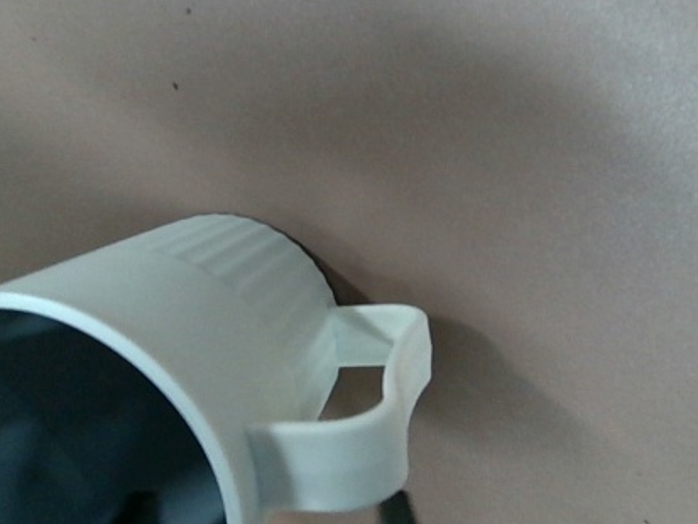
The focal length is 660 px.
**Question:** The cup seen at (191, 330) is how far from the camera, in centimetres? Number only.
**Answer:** 12.2

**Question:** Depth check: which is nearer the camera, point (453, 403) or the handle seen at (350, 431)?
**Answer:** handle seen at (350, 431)

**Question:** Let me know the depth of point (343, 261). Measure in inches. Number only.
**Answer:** 7.6

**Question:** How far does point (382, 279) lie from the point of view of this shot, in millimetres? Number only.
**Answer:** 192

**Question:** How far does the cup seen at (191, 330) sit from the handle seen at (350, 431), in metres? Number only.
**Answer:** 0.035

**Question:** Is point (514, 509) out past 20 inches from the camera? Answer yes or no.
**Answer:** no

